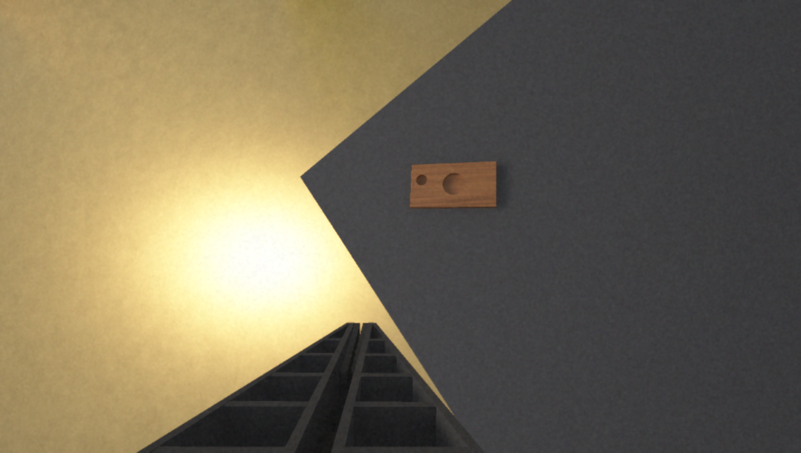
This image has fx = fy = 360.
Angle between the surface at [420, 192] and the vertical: 90 deg
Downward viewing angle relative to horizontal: 72 deg
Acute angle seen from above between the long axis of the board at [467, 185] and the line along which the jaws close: 2 deg
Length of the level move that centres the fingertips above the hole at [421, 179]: 6 inches
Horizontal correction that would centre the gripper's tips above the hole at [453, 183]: 6 inches
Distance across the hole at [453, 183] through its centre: 1 inch
